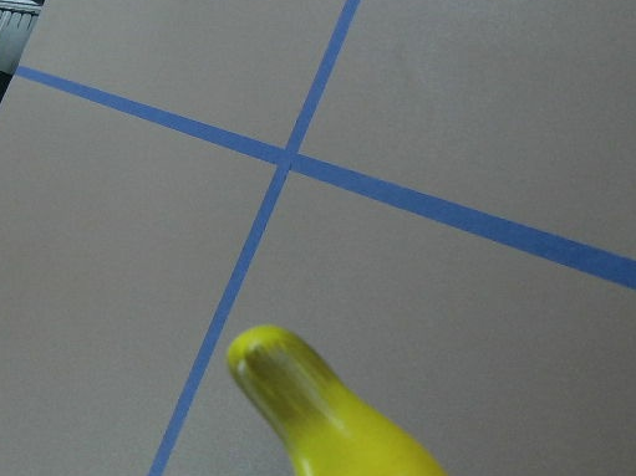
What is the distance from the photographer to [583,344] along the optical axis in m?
0.20

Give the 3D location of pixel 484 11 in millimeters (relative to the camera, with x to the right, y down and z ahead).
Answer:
(77, -105, 261)

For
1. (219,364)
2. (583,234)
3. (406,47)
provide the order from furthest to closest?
1. (219,364)
2. (406,47)
3. (583,234)

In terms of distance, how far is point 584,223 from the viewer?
213mm

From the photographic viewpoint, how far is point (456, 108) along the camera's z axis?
0.850 ft

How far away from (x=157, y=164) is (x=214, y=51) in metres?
0.08

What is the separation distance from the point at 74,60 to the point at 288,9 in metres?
0.25

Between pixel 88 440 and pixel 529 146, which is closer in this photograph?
pixel 529 146

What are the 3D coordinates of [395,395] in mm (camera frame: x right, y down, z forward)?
(33, 67, 246)

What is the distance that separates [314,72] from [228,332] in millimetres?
151

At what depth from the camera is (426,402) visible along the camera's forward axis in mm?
237

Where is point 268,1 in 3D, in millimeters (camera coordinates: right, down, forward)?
(-31, -148, 361)

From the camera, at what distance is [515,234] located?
0.23 m

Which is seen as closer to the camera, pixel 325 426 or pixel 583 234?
pixel 325 426

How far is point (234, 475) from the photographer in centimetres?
29.1

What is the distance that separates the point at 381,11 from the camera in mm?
300

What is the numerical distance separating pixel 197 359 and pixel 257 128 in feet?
0.45

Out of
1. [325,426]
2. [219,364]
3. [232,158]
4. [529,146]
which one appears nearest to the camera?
[325,426]

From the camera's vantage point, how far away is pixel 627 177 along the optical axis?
207 mm

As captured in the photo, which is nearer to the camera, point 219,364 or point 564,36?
point 564,36

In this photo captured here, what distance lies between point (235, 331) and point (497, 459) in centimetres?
15.1

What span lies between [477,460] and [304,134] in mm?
184

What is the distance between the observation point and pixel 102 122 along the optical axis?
1.472 ft
